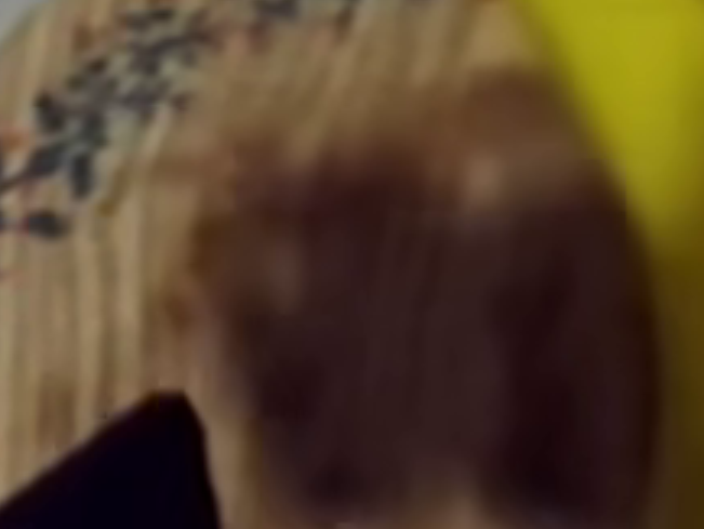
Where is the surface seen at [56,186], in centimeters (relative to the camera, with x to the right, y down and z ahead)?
(-4.9, -1.2, 20.3)

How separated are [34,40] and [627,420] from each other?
0.369 feet

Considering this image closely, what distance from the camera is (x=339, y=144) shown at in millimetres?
193

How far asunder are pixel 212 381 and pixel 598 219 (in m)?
0.07

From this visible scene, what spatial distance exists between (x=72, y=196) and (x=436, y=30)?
0.07 metres

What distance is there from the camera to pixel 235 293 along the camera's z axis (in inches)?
7.90

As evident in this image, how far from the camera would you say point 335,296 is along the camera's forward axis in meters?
0.20

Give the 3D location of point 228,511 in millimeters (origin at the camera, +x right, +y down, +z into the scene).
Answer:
(-21, 40, 207)

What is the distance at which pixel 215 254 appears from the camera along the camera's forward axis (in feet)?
0.66

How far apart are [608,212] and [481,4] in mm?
36

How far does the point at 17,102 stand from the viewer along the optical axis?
202 mm

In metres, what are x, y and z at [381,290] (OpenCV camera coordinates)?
(0.005, 0.004, 0.196)

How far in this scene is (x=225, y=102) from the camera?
19.6 cm

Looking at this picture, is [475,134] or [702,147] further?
[475,134]

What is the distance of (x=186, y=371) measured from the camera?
20.4 cm

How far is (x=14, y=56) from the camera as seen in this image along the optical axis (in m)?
0.20

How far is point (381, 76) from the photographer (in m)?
0.19

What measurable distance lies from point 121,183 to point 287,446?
49mm

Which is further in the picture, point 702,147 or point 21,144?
point 21,144
